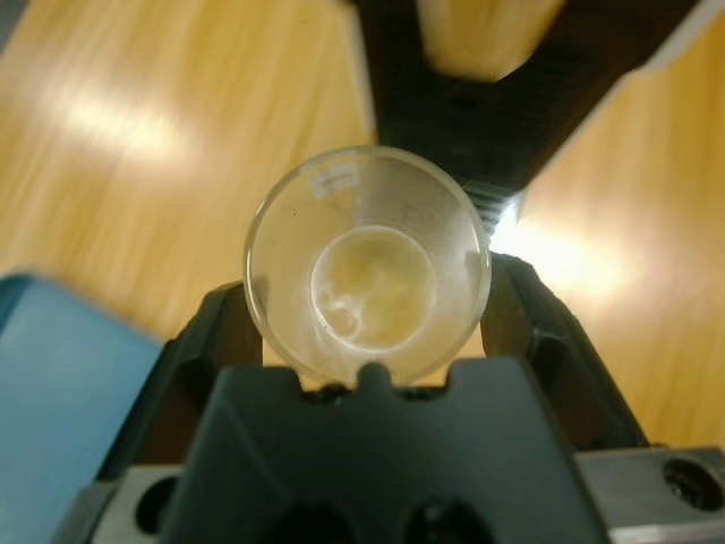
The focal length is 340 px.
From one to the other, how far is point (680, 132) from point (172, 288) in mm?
331

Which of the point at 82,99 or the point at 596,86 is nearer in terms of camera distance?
the point at 596,86

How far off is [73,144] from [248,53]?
0.458 feet

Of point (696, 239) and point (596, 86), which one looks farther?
point (696, 239)

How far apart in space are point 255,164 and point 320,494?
21.9cm

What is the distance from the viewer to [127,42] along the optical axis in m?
0.24

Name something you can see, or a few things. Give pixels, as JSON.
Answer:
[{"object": "coffee", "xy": [374, 283]}, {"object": "small clear tumbler", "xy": [369, 217]}]

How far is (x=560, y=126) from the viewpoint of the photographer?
0.417 ft

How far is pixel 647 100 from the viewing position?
0.673 feet

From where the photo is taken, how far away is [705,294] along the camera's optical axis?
0.617 ft

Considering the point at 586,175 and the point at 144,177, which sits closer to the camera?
the point at 586,175

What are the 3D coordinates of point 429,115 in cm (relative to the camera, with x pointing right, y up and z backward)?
(2.5, 7.5, -14.1)

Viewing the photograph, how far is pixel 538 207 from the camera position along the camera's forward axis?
202 mm

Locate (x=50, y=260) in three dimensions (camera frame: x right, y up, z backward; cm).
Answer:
(-21.6, 2.3, -22.3)

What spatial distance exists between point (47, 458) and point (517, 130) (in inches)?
12.59

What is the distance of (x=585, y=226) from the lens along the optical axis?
19.8cm

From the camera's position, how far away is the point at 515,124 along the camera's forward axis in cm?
13.2

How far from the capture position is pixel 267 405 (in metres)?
0.05
